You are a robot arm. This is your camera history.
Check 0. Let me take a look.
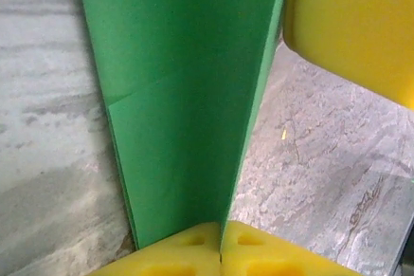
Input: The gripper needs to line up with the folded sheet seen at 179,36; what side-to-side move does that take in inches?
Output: left by 0.3 in
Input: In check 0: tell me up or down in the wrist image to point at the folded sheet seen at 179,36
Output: up
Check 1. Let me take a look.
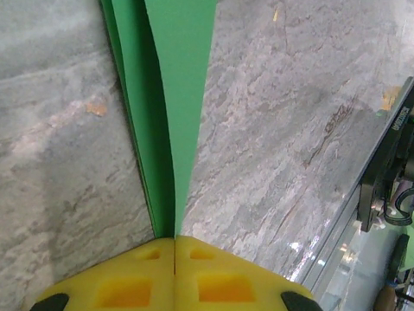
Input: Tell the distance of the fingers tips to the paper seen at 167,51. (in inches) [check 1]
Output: 2.2 in
